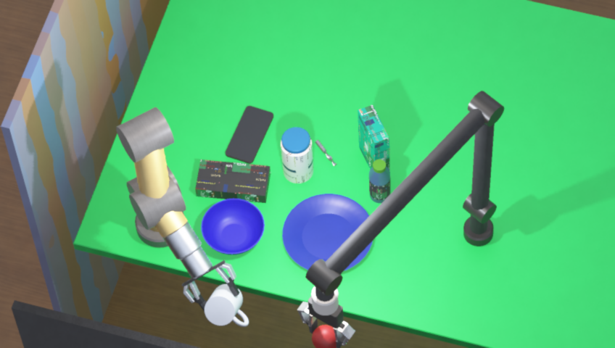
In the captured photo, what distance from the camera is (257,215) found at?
5439 mm

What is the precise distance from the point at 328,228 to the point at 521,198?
1.501 feet

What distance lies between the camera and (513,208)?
5460mm

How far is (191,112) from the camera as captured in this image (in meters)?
5.63

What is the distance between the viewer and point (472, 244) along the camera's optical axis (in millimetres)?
5407

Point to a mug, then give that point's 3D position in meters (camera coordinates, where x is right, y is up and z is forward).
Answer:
[225, 307], at (-0.182, -0.296, 5.177)

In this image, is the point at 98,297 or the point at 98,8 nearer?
the point at 98,8

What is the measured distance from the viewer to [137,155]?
5.07 m

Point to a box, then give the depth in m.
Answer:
(233, 180), 5.484 m

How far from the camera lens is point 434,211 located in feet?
17.93

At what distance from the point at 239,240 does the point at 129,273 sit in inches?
35.39

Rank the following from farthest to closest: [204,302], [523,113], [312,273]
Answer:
[523,113] → [204,302] → [312,273]

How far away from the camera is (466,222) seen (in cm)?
540.6

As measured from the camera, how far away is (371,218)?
192.04 inches

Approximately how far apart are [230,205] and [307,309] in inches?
20.30

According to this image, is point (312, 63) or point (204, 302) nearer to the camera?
point (204, 302)

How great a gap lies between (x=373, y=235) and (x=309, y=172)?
64.4 centimetres

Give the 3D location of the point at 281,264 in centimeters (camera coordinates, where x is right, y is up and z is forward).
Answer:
(-6.1, -20.9, 540.8)

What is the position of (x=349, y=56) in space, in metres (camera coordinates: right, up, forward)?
(0.101, 0.285, 5.691)
